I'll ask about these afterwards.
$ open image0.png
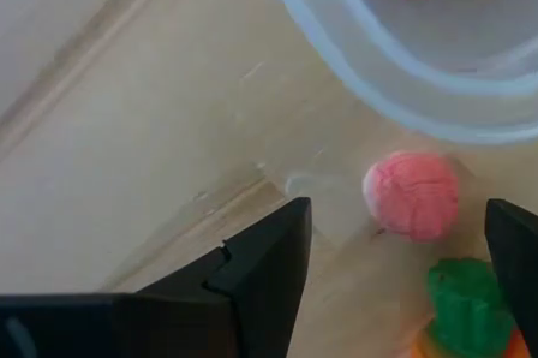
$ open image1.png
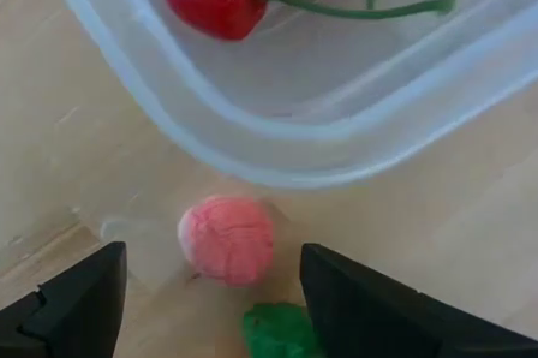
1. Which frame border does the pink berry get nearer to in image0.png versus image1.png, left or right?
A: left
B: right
B
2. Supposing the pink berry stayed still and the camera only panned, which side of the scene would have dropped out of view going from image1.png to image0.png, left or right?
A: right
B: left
A
